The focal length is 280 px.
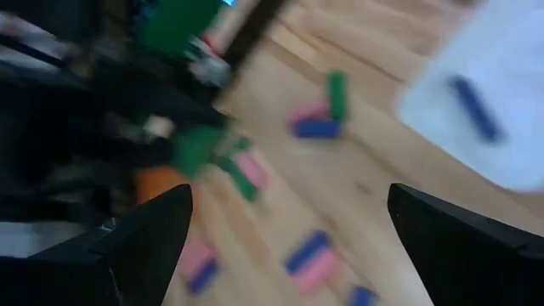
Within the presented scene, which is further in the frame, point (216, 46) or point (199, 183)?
point (216, 46)

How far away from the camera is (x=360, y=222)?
35.6 cm

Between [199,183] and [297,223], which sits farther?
[199,183]

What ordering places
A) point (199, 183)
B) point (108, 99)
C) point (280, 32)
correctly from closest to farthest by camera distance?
point (108, 99)
point (280, 32)
point (199, 183)

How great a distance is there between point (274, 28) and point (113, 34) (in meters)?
0.425

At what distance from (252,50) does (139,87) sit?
42.9 centimetres

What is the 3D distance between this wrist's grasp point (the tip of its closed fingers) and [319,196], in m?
0.303

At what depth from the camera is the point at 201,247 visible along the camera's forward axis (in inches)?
20.24

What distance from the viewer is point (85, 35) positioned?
0.161 metres

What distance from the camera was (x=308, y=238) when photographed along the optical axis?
0.390 m

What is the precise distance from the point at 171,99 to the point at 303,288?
0.312 meters

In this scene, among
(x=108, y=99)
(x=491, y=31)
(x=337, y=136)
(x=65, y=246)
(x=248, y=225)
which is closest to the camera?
(x=65, y=246)

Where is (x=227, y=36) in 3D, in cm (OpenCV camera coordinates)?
(-10.0, -26.9, 64.6)

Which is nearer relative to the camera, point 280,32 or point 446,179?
point 446,179

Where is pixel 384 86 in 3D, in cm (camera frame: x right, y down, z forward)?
(15.8, -9.0, 38.2)

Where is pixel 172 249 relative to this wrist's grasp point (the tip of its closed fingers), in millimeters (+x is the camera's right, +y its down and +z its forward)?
(-42, 13, -20)

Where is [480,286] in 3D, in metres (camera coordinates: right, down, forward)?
(0.052, 0.033, 0.067)

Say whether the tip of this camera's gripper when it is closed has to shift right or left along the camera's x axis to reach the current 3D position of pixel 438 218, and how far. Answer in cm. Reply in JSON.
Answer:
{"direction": "right", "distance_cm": 3.9}

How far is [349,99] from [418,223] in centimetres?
34.3

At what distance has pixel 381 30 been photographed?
1.331ft

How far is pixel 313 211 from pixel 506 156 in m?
0.232

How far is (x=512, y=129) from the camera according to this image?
28.1 centimetres

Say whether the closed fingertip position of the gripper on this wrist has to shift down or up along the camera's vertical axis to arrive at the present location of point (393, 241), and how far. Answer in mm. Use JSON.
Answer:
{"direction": "down", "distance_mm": 89}

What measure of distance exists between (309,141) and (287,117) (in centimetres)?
6.5

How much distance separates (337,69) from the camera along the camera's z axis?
0.437 m

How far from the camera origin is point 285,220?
16.83 inches

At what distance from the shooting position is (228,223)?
0.500m
